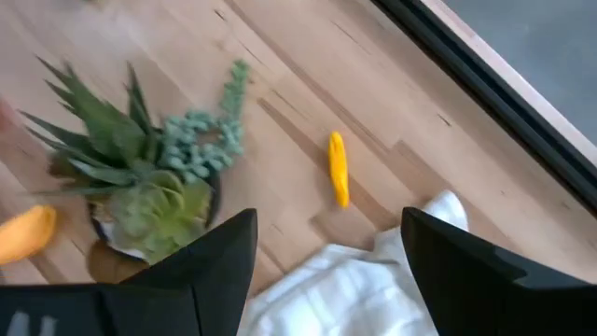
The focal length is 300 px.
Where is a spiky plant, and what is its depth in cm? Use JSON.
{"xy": [159, 209], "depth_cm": 20.3}
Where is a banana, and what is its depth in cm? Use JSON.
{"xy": [28, 230], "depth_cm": 26.7}
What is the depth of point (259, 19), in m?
0.287
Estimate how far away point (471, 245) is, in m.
0.075
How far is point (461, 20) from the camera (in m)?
0.272
